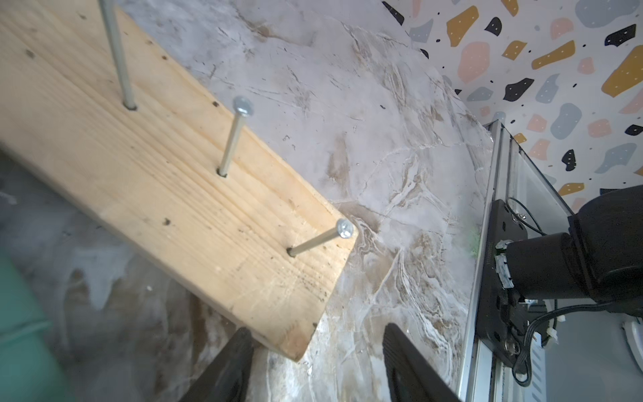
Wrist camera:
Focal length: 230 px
Q: Question for the scene: gripper goes 1 cm ahead in its facing direction — is the nail at (244, 112) still beyond it?
A: Yes.
Q: Question for the scene: gripper goes 6 cm ahead in its facing direction — is the wooden block at (128, 163) still beyond it?
A: No.
Q: Align with the nail at (244, 112): left or right?
A: Should be left.
Q: Which way should I jog the tool to line it up with the wooden block at (128, 163), left or right?
A: Left, judging by the image.
